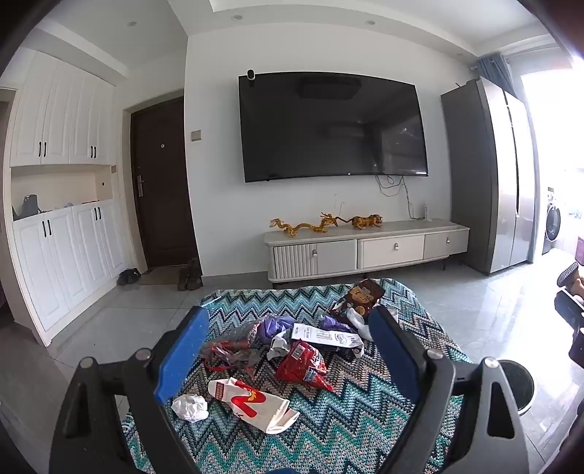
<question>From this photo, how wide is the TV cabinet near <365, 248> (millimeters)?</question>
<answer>The breadth of the TV cabinet near <365, 248> is about 318 mm.</answer>
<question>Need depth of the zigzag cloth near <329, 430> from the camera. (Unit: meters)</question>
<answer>Along the camera's viewing axis, the zigzag cloth near <329, 430> is 0.223 m out.</answer>
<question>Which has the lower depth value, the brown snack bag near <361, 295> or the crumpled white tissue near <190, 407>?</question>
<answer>When the brown snack bag near <361, 295> and the crumpled white tissue near <190, 407> are compared by distance to the camera, the closer is the crumpled white tissue.</answer>
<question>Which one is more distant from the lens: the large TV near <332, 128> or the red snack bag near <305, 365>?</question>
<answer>Measured from the camera, the farther of the large TV near <332, 128> and the red snack bag near <305, 365> is the large TV.</answer>
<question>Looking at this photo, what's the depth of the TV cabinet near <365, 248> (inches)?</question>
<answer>The TV cabinet near <365, 248> has a depth from the camera of 60.8 in.</answer>
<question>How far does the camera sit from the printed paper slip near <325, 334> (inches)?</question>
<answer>The printed paper slip near <325, 334> lies at roughly 14.9 in from the camera.</answer>
